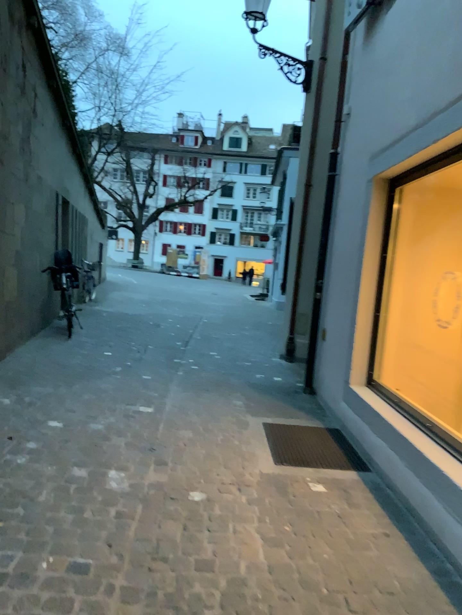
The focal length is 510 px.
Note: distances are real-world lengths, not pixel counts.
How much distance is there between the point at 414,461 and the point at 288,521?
77cm

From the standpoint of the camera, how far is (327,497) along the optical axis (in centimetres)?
287

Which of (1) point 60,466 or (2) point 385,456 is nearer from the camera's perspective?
(1) point 60,466

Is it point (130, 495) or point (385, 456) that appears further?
point (385, 456)

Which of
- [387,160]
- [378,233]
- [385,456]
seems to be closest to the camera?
[385,456]

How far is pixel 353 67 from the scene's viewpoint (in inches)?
183

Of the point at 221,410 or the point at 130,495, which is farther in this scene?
the point at 221,410

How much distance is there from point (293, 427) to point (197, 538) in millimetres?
1898

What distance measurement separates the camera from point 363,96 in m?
4.34

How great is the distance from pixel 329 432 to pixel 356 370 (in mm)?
553

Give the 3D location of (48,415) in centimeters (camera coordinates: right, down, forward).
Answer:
(-132, 84, 372)

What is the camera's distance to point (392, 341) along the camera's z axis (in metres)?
4.14

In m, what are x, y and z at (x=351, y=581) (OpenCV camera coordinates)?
(0.49, 1.15, 2.09)

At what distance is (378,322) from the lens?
4.16 meters

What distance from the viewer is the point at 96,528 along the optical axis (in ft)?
7.60

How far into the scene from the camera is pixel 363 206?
13.8 ft

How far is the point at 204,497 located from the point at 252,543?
1.56 feet

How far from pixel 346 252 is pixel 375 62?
5.04ft

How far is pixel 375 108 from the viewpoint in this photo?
3975 millimetres

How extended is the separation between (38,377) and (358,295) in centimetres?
291

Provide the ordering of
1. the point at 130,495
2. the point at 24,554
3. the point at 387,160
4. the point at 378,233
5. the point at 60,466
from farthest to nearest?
the point at 378,233
the point at 387,160
the point at 60,466
the point at 130,495
the point at 24,554

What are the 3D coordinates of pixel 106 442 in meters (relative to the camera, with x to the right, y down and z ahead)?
(-0.81, 0.93, 3.36)

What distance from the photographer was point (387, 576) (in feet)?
7.04
